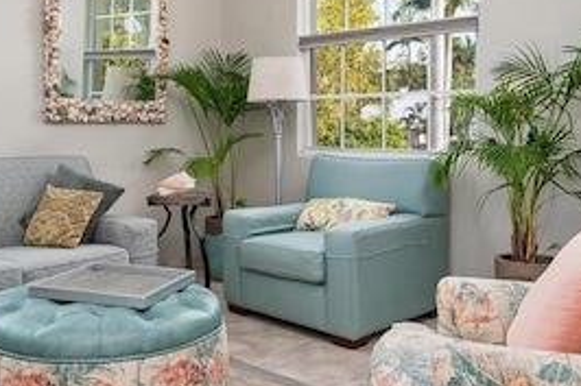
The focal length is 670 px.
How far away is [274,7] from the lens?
15.9 feet

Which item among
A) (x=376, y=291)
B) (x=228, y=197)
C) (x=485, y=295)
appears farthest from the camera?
(x=228, y=197)

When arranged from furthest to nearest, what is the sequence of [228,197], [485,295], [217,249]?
1. [228,197]
2. [217,249]
3. [485,295]

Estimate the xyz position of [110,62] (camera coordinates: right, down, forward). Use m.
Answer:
(-1.24, -0.90, 4.39)

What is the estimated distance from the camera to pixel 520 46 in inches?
149

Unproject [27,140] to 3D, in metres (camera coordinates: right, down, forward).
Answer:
(-1.65, -0.33, 4.01)

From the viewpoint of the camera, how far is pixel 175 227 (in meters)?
4.97

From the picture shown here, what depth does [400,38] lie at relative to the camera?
4.34 m

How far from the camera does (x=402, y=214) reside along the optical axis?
12.9 ft

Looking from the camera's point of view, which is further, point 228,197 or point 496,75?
point 228,197

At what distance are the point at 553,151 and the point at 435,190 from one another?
2.27 ft

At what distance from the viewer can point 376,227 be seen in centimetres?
350

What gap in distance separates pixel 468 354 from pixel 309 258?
198 cm

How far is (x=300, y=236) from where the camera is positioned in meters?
3.78

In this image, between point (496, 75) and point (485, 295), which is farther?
point (496, 75)

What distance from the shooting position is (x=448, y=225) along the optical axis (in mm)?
4094

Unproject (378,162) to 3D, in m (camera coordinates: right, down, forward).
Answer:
(0.52, -0.20, 4.11)

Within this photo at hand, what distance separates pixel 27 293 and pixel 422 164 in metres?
2.33

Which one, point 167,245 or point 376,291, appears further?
point 167,245

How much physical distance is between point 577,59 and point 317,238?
158cm

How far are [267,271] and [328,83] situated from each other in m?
1.64

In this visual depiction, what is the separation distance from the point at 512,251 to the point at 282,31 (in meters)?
2.20

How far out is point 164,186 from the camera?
4274 mm
